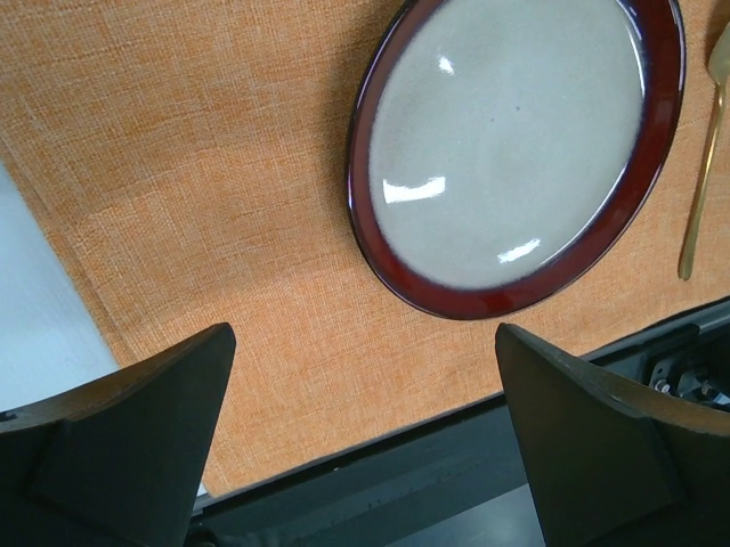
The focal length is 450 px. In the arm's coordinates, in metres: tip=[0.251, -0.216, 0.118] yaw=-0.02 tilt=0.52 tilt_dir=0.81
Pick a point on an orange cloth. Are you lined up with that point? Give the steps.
Orange cloth: pixel (173, 130)
Spot straight below the gripper: (297, 227)
Gap right in the image ≈ -0.049 m
Gap up in the image ≈ 0.052 m
Image right, in the arm's axes = (cos(yaw), sin(yaw)) = (cos(-0.02), sin(-0.02)) = (1.000, -0.020)
Image up, in the arm's axes = (-sin(yaw), cos(yaw)) = (0.020, 1.000)
Move = gap right * image right + gap up * image up = -0.049 * (1.000, -0.020) + 0.052 * (0.020, 1.000) = (-0.048, 0.053) m
Goal = tip + move = (0.251, -0.216) + (-0.048, 0.053) = (0.203, -0.163) m
Length of the move = sqrt((-0.048)^2 + 0.053^2) = 0.072 m
Lined up (within 0.02 m)? 0.072 >= 0.02, so no
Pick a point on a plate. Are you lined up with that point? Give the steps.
Plate: pixel (513, 128)
Spot straight below the gripper: (297, 227)
Gap right in the image ≈ 0.117 m
Gap up in the image ≈ 0.043 m
Image right, in the arm's axes = (cos(yaw), sin(yaw)) = (cos(-0.02), sin(-0.02)) = (1.000, -0.020)
Image up, in the arm's axes = (-sin(yaw), cos(yaw)) = (0.020, 1.000)
Move = gap right * image right + gap up * image up = 0.117 * (1.000, -0.020) + 0.043 * (0.020, 1.000) = (0.118, 0.041) m
Goal = tip + move = (0.251, -0.216) + (0.118, 0.041) = (0.369, -0.175) m
Length of the move = sqrt(0.118^2 + 0.041^2) = 0.125 m
Lined up (within 0.02 m)? 0.125 >= 0.02, so no
